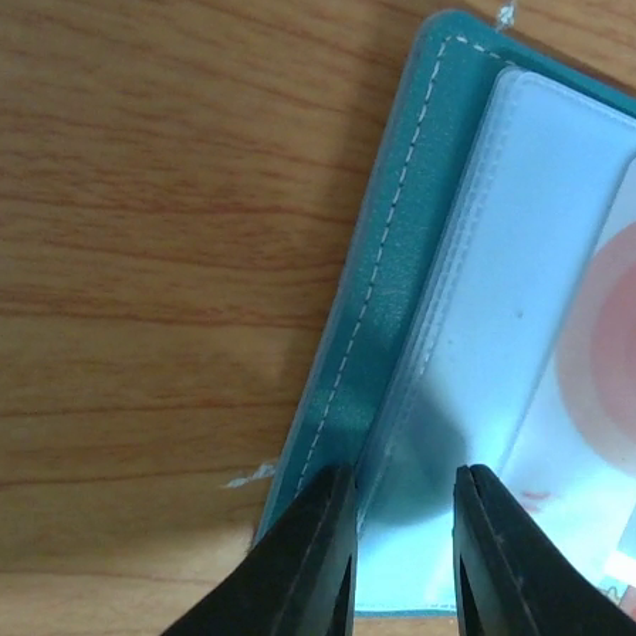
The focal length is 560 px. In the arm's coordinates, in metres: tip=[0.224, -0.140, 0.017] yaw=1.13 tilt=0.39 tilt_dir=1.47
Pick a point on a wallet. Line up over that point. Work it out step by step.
Wallet: at (423, 384)
Where the gripper would land: (402, 498)
Gap right in the image: about 0.004 m
Gap up in the image: about 0.022 m
Image right, in the arm's axes = (cos(yaw), sin(yaw)) = (cos(1.13), sin(1.13)) = (0.427, 0.904)
Image up, in the arm's axes = (-sin(yaw), cos(yaw)) = (-0.904, 0.427)
Move = gap right * image right + gap up * image up = 0.004 * (0.427, 0.904) + 0.022 * (-0.904, 0.427) = (-0.018, 0.013) m
New position = tip + move = (0.224, -0.140) + (-0.018, 0.013) = (0.206, -0.127) m
Distance to move = sqrt((-0.018)^2 + 0.013^2) = 0.022 m
Lined up to begin with (within 0.02 m)? 0.022 >= 0.02, so no
